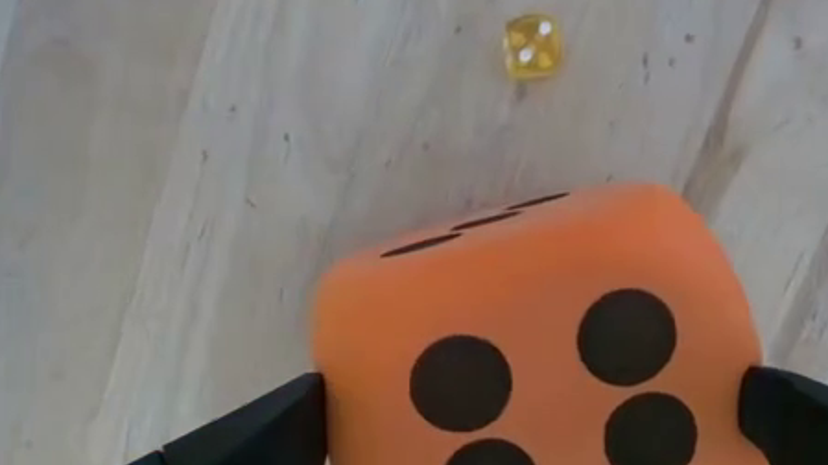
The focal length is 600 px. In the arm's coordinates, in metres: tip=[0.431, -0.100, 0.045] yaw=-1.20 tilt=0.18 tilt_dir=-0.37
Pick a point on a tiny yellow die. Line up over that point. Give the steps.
Tiny yellow die: at (533, 45)
Spot straight below the gripper: (542, 391)
Offset right in the picture ≈ 0.007 m
Offset up in the picture ≈ 0.068 m
Picture right, in the arm's axes = (cos(yaw), sin(yaw)) = (cos(-1.20), sin(-1.20)) = (0.362, -0.932)
Picture up, in the arm's axes = (-sin(yaw), cos(yaw)) = (0.932, 0.362)
Move = offset right · picture right + offset up · picture up = 0.007 · (0.362, -0.932) + 0.068 · (0.932, 0.362) = (0.066, 0.018) m
New position = tip + move = (0.431, -0.100) + (0.066, 0.018) = (0.497, -0.082) m
Length of the move = √(0.066² + 0.018²) = 0.068 m
Already lined up (within 0.02 m)? 0.068 ≥ 0.02, so no
